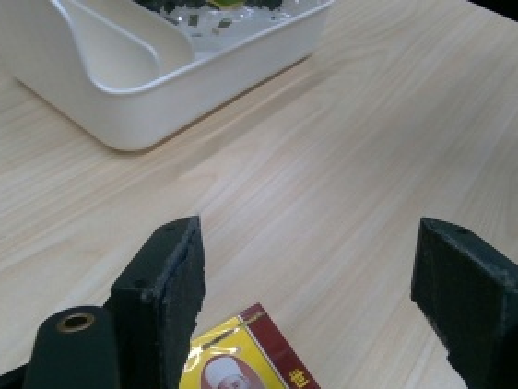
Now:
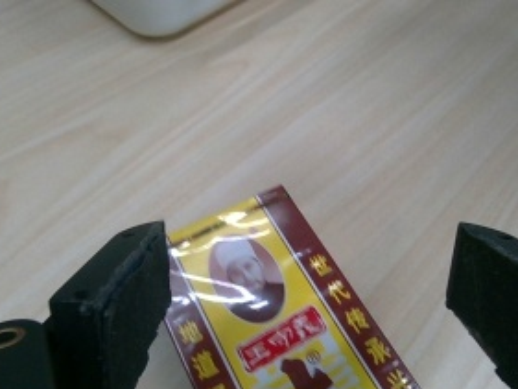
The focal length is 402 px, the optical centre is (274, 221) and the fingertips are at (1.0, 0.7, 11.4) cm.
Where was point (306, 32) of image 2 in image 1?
[265, 146]
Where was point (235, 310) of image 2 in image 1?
out of view
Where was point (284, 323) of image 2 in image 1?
out of view
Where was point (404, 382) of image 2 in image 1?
out of view
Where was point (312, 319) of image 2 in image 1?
out of view
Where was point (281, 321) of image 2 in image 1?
out of view
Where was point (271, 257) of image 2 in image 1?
[255, 373]
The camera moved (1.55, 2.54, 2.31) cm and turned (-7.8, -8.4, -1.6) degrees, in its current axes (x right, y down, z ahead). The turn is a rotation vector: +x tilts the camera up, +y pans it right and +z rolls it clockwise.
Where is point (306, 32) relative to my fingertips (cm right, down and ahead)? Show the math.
Match in image 1: (265, 146)
Lens distortion: small
Corrected for the turn = (265, 146) rotated by (7.8, 8.4, 1.6) degrees = (328, 87)
Parallax in y = 87 - 32 = 55 px
Pixels from centre = 87 - 221 = -134 px
Depth = (focal length · move down - pixels from centre · move ahead) / parallax = (402 · 2.54 - (-134) · 2.31) / 55 = (1021.08 - (-309.54)) / 55 = 1330.62 / 55 = 24.2 cm
Right of the camera = (x - centre x) · depth / focal length = (306 - 274) · 24.2 / 402 = 1.9 cm
Down from the camera = (y - centre y) · depth / focal length = (32 - 221) · 24.2 / 402 = -11.4 cm
Offset = (right, down, depth) - fingertips = (1.9, -11.4, 24.2) - (1.0, 0.7, 11.4) = (0.9, -12.1, 12.8) cm
Is that point where the fingertips would close? no
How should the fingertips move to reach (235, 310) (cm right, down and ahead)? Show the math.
Match in image 1: out of view, so can't triangulate
Estimated depth ≈ 12.8 cm
Right of the camera = (x - centre x) · depth / focal length = (235 - 274) · 12.8 / 402 = -1.2 cm
Down from the camera = (y - centre y) · depth / focal length = (310 - 221) · 12.8 / 402 = 2.8 cm
Offset = (right, down, depth) - fingertips = (-1.2, 2.8, 12.8) - (1.0, 0.7, 11.4) = (-2.2, 2.1, 1.4) cm
Is that point where the fingertips would close? no
